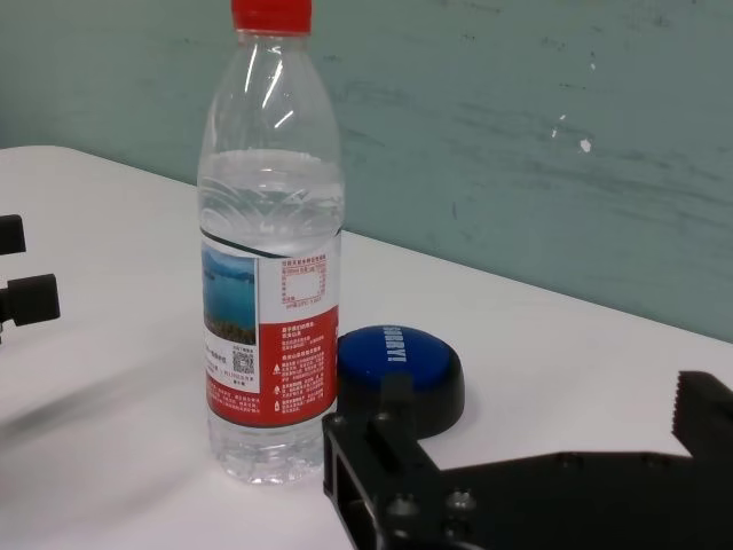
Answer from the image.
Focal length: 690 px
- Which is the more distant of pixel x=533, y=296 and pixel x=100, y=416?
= pixel x=533, y=296
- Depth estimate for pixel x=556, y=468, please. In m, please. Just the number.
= 0.119
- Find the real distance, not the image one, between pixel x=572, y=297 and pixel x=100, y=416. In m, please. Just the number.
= 0.375
